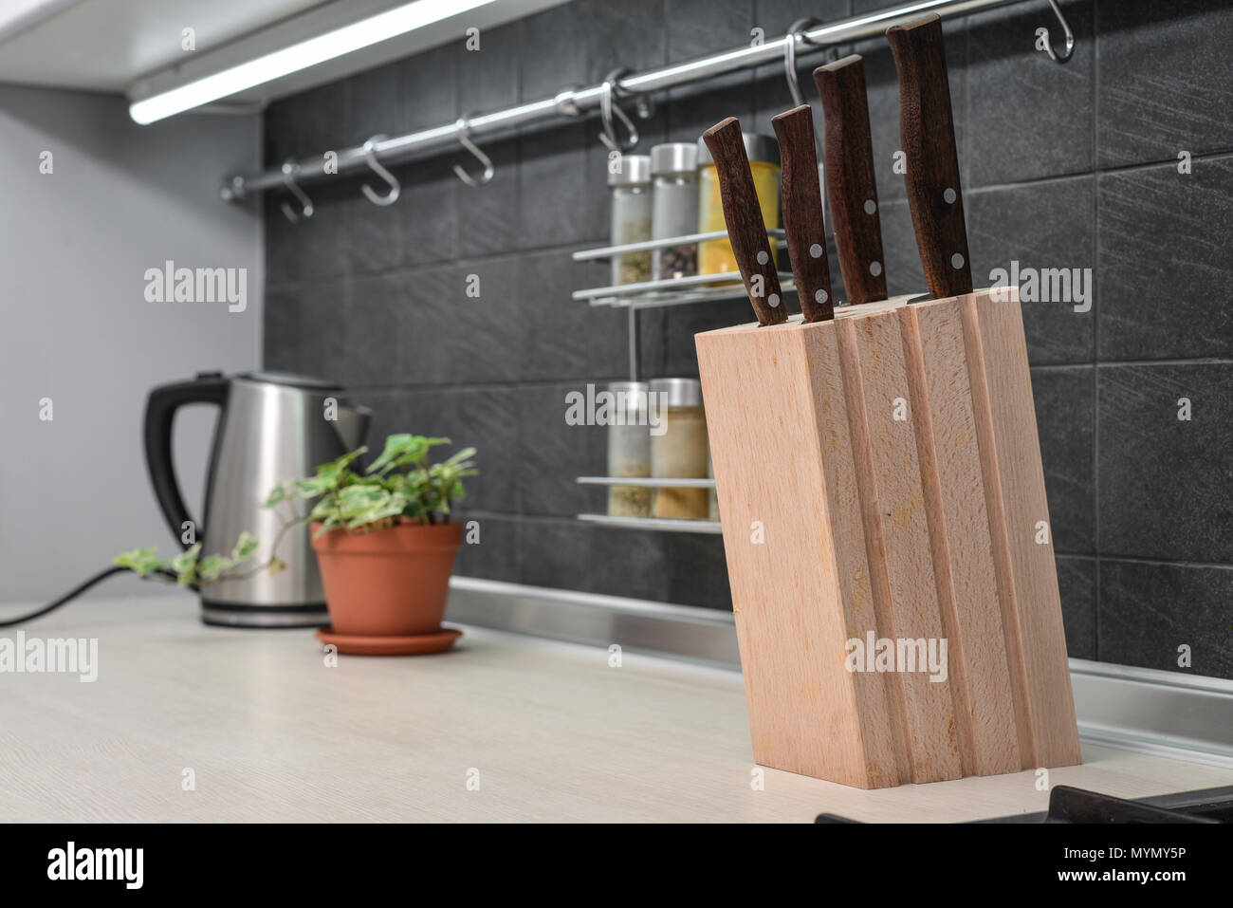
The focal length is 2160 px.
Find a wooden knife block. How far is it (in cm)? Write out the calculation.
Position in the image: (892, 539)
Opposite edges: (847, 310), (936, 780)
Size in the image = sqrt((936 - 847)**2 + (780 - 310)**2) = 478 px
Physical size ~ 26.3 cm
Depth = focal length * physical size / size in the image = 2160 * 26.3 / 478 = 118.8 cm
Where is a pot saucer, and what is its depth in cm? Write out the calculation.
Position in the image: (390, 643)
Opposite edges: (313, 636), (461, 636)
Size in the image = 461 - 313 = 148 px
Physical size ~ 10.9 cm
Depth = focal length * physical size / size in the image = 2160 * 10.9 / 148 = 159.1 cm
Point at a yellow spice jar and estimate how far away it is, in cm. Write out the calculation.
Position in the image: (715, 208)
Opposite edges: (704, 273), (763, 136)
Size in the image = sqrt((763 - 704)**2 + (273 - 136)**2) = 149 px
Physical size ~ 10.3 cm
Depth = focal length * physical size / size in the image = 2160 * 10.3 / 149 = 149.3 cm
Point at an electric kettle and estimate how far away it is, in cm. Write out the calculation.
Position in the image: (245, 480)
Opposite edges: (249, 374), (257, 625)
Size in the image = sqrt((257 - 249)**2 + (625 - 374)**2) = 251 px
Physical size ~ 20.3 cm
Depth = focal length * physical size / size in the image = 2160 * 20.3 / 251 = 174.7 cm
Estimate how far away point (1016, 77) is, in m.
1.402
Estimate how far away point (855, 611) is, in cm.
116.6
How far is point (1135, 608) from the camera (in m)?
1.343
